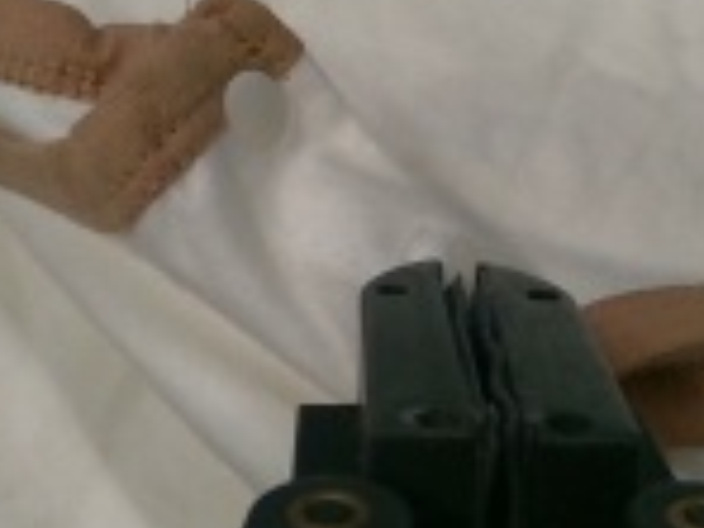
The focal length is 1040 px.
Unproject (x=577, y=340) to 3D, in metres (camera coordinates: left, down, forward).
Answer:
(-0.019, 0.006, 0.088)

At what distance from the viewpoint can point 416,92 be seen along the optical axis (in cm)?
17.3

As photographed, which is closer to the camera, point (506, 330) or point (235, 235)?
point (506, 330)

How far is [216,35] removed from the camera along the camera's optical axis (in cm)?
13.3

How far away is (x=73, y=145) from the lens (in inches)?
5.28

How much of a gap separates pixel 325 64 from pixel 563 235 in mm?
55

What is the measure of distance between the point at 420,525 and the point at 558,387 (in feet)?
0.050

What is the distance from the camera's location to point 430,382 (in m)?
0.082

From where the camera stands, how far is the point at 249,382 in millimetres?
135

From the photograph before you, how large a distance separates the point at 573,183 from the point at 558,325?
7.2 centimetres

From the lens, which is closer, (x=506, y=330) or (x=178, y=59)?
(x=506, y=330)

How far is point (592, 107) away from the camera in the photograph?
16.4 centimetres

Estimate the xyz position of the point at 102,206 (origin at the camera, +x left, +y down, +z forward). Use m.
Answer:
(0.033, -0.007, 0.135)

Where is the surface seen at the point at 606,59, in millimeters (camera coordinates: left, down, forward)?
(-41, -33, 167)

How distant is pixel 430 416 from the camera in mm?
78

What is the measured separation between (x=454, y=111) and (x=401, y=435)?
0.335 ft

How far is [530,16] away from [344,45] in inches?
1.27

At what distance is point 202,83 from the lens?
132 millimetres

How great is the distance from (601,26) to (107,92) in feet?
0.271

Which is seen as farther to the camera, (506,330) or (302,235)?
(302,235)

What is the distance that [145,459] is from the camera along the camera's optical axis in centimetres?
16.1
